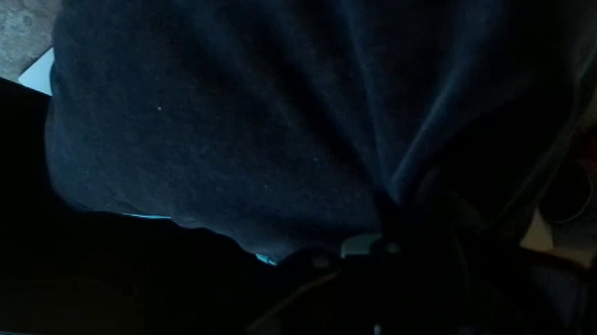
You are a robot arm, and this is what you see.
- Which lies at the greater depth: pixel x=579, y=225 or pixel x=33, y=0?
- pixel x=579, y=225
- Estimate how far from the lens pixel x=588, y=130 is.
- 1.50 m
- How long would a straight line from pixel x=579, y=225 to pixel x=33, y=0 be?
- 1.31 m
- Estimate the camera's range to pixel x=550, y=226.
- 1.34 m
